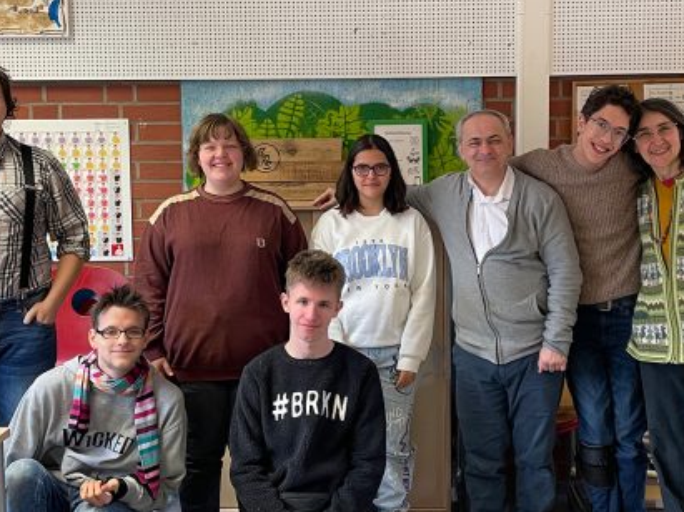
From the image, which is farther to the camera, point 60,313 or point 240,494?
point 60,313

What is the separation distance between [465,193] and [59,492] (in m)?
1.59

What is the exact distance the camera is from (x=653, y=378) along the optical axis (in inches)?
106

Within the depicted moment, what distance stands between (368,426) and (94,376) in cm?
83

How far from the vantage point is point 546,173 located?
2.95m

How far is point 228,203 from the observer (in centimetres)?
287

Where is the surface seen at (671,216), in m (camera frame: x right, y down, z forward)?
(1.04, -0.12, 2.67)

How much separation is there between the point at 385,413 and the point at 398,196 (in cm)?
74

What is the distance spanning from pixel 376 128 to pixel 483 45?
55 cm

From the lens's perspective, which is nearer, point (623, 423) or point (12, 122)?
point (623, 423)

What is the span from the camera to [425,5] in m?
3.46

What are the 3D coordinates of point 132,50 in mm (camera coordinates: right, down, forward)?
(-859, -845, 3503)

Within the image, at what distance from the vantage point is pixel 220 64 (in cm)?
350

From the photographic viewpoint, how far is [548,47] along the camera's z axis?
344 cm

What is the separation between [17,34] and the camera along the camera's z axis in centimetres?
348

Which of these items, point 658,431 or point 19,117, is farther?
point 19,117

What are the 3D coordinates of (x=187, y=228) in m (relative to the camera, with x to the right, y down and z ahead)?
(-0.51, -0.09, 2.85)

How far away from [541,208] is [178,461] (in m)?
1.40

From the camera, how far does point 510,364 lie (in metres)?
2.83

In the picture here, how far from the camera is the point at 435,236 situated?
10.3 ft

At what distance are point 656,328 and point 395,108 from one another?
1411 millimetres
